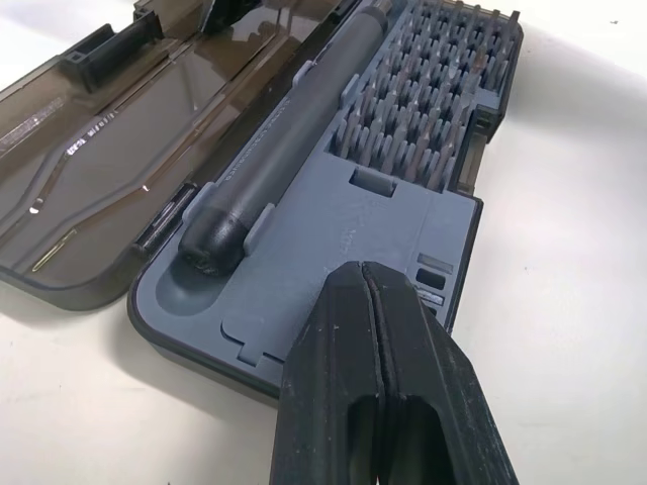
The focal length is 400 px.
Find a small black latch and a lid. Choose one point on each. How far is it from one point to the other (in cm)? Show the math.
Small black latch: pixel (91, 61), depth ≈ 14.7 cm
Lid: pixel (115, 130), depth ≈ 14.2 cm
Gap in the image plane ≈ 3.0 cm
Depth gap = 14.7 − 14.2 = 0.5 cm
Straight-line distance = √(gap in the image plane² + depth gap²) = √(3.0² + 0.5²) = 3.0 cm
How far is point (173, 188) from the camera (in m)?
0.128
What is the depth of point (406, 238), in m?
0.116
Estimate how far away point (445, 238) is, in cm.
11.7
